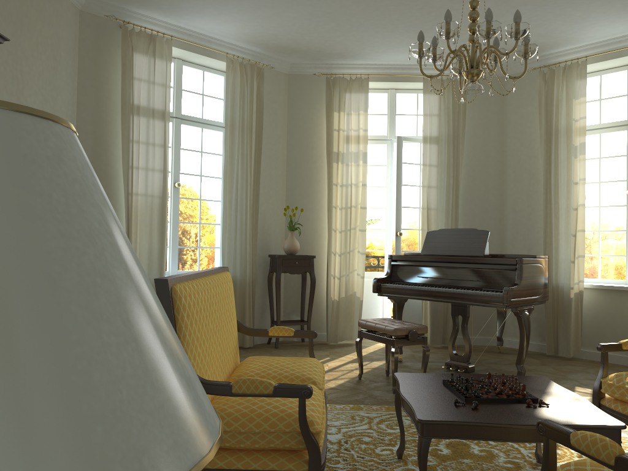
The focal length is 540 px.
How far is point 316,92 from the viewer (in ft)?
23.4

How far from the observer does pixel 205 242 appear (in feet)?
21.8

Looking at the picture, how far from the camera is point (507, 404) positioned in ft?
8.44

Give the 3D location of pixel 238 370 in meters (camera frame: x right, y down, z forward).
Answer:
(-0.40, 0.72, 2.90)

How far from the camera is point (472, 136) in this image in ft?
23.2

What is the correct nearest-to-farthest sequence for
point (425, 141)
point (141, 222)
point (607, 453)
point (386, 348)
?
point (607, 453)
point (386, 348)
point (141, 222)
point (425, 141)

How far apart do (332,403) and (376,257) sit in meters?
3.37

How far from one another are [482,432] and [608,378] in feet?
3.75

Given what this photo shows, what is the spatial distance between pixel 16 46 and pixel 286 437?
3.84 m

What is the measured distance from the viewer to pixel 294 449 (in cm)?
210

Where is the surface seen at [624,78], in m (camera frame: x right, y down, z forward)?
(3.60, -1.83, 6.32)

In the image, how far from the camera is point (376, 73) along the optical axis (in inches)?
280

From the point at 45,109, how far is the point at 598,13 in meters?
5.32

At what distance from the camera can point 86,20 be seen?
211 inches

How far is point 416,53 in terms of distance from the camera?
10.4 feet

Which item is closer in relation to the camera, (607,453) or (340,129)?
(607,453)

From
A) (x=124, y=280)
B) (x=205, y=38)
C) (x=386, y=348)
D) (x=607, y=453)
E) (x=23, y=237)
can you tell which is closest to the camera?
(x=23, y=237)

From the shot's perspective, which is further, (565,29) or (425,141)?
(425,141)

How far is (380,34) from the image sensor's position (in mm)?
6054

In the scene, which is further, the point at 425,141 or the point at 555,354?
the point at 425,141

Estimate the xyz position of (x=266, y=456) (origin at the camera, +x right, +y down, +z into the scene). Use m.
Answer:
(-0.18, 0.85, 2.09)

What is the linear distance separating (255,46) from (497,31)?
4160 mm

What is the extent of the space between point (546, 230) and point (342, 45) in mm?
3241
